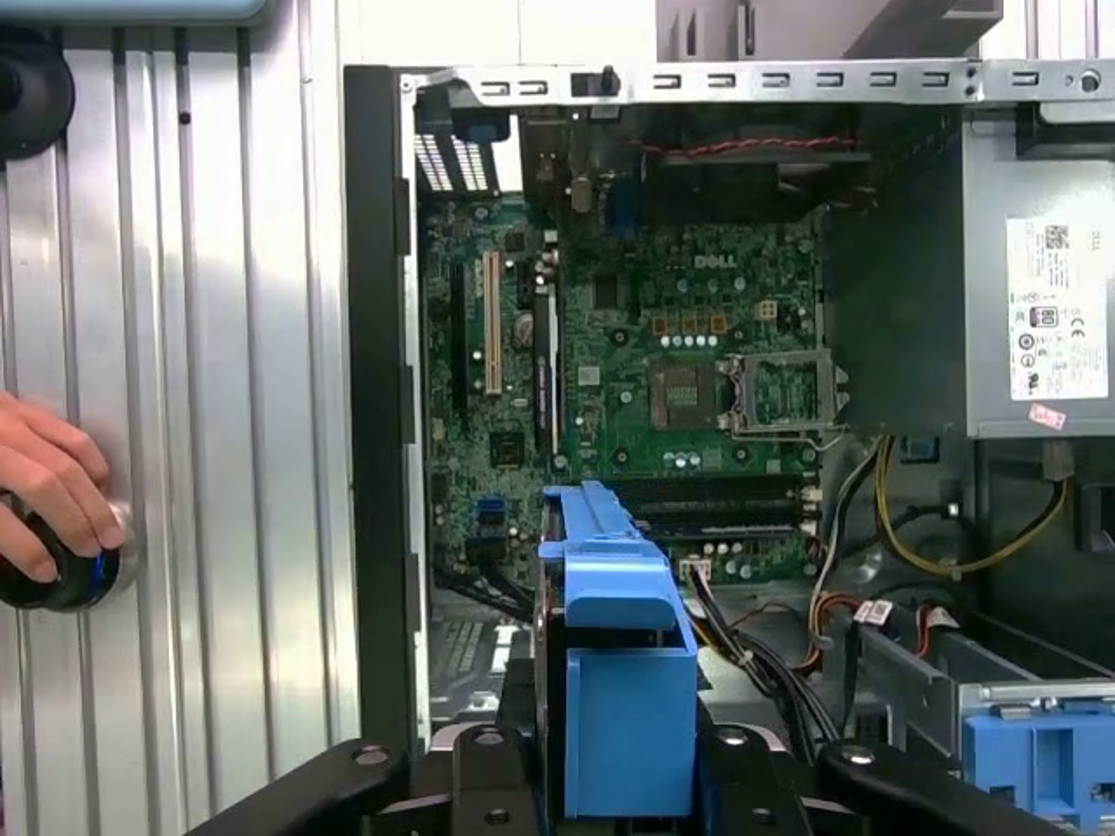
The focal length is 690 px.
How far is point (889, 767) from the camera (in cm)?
10.6
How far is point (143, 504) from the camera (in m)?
0.448
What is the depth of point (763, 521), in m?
0.427
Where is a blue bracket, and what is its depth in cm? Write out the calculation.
Position in the image: (629, 695)
Opposite edges: (567, 656), (694, 644)
Size in pixels = sqrt((694 - 567)^2 + (656 - 644)^2) = 128 px
True size: about 2.1 cm
Depth = focal length * true size / size in pixels = 690 * 2.1 / 128 = 11.3 cm
